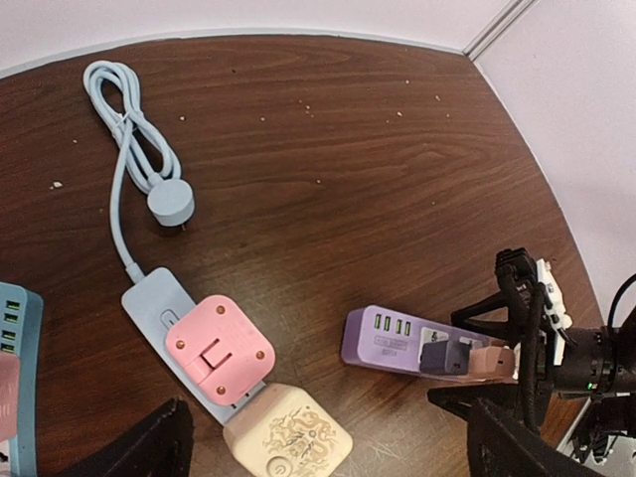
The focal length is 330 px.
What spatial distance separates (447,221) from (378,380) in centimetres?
21.1

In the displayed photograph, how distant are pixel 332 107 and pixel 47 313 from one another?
366 mm

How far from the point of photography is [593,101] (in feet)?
1.498

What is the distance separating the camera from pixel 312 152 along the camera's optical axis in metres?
0.344

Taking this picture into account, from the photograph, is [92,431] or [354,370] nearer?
[92,431]

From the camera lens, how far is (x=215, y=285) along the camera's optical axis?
262 mm

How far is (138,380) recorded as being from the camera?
0.213 metres

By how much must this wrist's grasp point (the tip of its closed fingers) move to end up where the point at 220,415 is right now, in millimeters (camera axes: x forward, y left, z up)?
(111, 75, -63)

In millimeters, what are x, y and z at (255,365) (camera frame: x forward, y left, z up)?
(209, 47, -78)

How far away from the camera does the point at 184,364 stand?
0.638ft

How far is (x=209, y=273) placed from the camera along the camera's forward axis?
263 millimetres

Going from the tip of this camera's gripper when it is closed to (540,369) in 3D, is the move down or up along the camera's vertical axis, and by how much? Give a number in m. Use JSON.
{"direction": "down", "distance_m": 0.036}

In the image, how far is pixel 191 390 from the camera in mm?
203

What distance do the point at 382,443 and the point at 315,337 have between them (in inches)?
4.71

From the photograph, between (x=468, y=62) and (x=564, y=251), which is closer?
(x=564, y=251)

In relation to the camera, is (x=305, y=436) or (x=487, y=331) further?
(x=487, y=331)

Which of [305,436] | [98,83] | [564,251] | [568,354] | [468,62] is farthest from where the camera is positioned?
[468,62]

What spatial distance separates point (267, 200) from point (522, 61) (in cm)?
64.2

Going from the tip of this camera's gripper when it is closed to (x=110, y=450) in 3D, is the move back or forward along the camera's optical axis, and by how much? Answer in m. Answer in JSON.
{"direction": "back", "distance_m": 0.036}

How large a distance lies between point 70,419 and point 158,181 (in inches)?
8.02

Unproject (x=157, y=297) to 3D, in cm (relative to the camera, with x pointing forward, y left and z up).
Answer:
(21.4, 12.0, -3.5)

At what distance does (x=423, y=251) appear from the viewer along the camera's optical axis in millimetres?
360

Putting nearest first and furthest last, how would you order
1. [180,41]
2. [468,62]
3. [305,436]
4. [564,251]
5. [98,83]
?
[305,436] → [98,83] → [180,41] → [564,251] → [468,62]

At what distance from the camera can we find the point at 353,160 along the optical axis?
0.363 m

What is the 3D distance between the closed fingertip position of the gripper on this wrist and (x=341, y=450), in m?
0.104

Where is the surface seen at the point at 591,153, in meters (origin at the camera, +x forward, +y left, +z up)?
(0.488, -0.512, 0.182)

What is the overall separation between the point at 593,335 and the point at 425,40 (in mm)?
601
